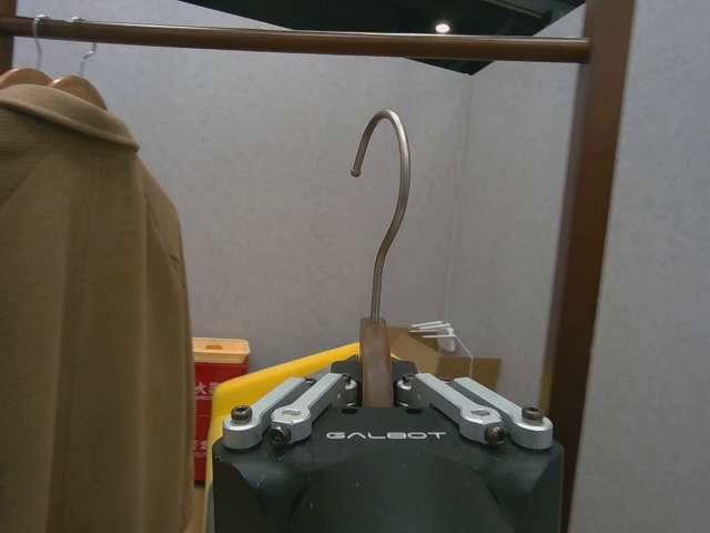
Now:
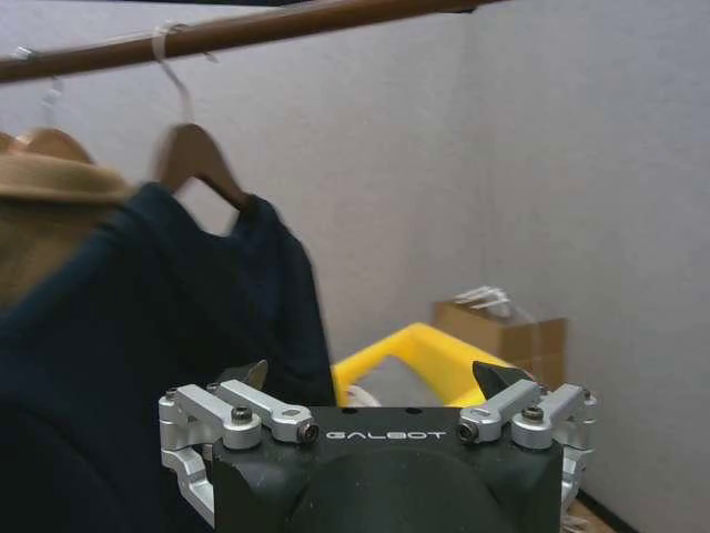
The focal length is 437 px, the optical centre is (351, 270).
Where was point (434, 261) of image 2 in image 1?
[396, 287]
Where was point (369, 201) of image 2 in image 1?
[348, 221]
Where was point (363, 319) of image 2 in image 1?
[320, 328]
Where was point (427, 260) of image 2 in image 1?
[390, 285]
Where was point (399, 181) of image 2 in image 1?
[379, 208]
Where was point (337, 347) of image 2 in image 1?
[291, 348]
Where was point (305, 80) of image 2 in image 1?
[312, 101]
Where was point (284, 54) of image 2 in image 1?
[298, 75]
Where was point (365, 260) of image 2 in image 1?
[333, 274]
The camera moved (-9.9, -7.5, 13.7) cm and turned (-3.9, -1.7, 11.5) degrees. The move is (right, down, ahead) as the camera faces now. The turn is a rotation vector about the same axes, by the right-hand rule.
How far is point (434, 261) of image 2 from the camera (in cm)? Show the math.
In image 1: (396, 287)
Lens distortion: small
Without the rotation = (396, 287) rotated by (3.9, 1.7, -11.5) degrees = (409, 247)
Disparity in x = 409 - 434 = -25 px
Pixels from centre = 409 - 351 = 58 px
Depth = (focal length × move right - pixels from centre × move ahead) / disparity = (437 × (-9.9) - 58 × 13.7) / (-25) = (-4326.3 - 794.6) / (-25) = -5120.9 / (-25) = 204.8 cm
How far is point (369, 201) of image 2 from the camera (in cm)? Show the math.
In image 1: (348, 221)
Lens distortion: small
Without the rotation = (348, 221) rotated by (3.9, 1.7, -11.5) degrees = (348, 191)
Disparity in x = 348 - 369 = -21 px
Pixels from centre = 348 - 351 = -3 px
Depth = (focal length × move right - pixels from centre × move ahead) / disparity = (437 × (-9.9) - (-3) × 13.7) / (-21) = (-4326.3 - (-41.1)) / (-21) = -4285.2 / (-21) = 204.1 cm
